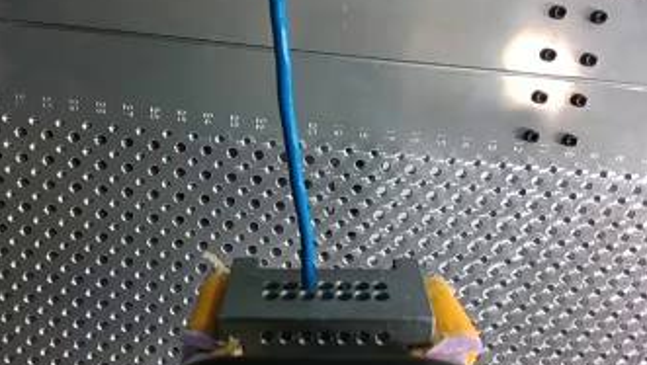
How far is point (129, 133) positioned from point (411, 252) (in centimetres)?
24.3

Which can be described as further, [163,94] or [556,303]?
[556,303]

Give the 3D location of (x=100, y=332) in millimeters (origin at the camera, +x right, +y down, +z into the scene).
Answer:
(-189, 128, 494)

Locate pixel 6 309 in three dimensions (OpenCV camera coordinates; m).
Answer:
(-0.264, 0.106, 0.487)

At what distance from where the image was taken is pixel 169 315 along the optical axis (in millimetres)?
491

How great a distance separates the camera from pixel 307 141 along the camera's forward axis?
45.4 centimetres

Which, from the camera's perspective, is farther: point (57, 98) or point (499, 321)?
point (499, 321)

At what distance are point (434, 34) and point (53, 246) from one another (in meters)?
0.341

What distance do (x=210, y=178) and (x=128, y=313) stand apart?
13.9cm

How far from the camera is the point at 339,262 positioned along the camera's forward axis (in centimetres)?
48.3

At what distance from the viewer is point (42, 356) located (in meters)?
0.501

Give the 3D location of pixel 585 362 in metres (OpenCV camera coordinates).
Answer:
(0.228, 0.157, 0.512)

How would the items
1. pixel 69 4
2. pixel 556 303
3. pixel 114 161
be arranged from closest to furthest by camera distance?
pixel 69 4
pixel 114 161
pixel 556 303

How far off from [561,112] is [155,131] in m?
0.309

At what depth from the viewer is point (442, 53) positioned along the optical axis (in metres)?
0.438

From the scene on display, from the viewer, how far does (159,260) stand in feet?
1.567

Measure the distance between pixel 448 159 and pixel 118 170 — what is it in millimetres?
257

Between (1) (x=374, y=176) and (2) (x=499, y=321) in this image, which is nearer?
(1) (x=374, y=176)

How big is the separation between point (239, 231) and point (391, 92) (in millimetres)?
162

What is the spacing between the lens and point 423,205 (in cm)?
47.0

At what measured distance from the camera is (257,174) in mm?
460

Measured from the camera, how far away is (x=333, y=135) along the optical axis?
45.3 centimetres

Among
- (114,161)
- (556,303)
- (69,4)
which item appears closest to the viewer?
(69,4)
